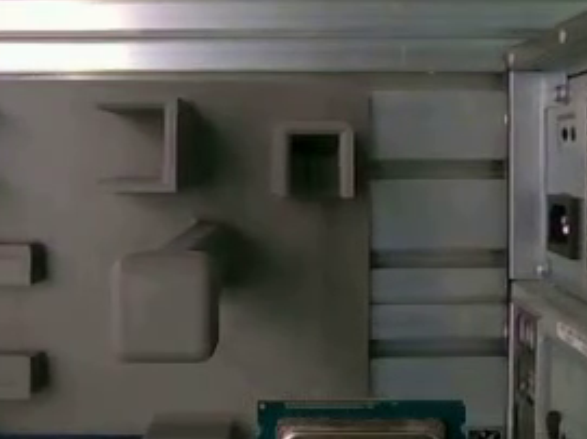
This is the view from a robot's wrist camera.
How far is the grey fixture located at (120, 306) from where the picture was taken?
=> 23.9 centimeters
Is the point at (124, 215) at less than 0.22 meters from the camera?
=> nope
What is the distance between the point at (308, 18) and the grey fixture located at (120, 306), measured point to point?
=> 18.6 centimeters
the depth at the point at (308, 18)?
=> 37.6 centimeters
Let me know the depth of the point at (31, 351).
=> 38.1 centimeters
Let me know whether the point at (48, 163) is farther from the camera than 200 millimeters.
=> yep
